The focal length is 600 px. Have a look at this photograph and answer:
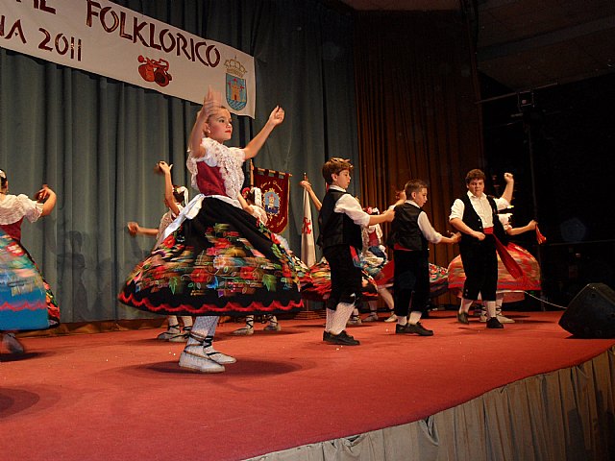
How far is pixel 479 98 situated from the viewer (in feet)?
32.7

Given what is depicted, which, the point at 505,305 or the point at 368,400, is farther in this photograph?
the point at 505,305

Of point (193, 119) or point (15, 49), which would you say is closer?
point (15, 49)

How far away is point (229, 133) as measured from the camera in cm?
315

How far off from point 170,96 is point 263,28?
201 cm

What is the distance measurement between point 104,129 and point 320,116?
3552mm

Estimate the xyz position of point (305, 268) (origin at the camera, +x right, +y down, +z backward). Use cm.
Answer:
(-2, 36, -567)

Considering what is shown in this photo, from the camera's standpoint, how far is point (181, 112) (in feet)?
22.9

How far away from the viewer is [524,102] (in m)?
8.98

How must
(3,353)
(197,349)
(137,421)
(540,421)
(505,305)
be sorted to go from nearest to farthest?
1. (137,421)
2. (540,421)
3. (197,349)
4. (3,353)
5. (505,305)

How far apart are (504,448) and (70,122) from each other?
515 cm

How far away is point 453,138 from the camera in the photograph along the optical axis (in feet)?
32.7

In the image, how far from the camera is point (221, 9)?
761 cm

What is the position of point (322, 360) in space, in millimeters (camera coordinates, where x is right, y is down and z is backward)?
(78, 684, -3170)

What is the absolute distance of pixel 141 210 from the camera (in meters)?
6.44

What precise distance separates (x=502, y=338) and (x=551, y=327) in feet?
3.75

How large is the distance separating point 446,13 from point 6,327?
30.7 feet

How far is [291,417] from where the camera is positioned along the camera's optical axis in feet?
5.84

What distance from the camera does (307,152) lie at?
859 cm

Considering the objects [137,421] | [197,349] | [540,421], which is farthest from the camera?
[197,349]

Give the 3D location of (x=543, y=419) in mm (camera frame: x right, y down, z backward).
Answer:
(970, 776, -2480)

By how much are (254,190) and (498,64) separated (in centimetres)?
652

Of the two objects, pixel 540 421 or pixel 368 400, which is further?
pixel 540 421
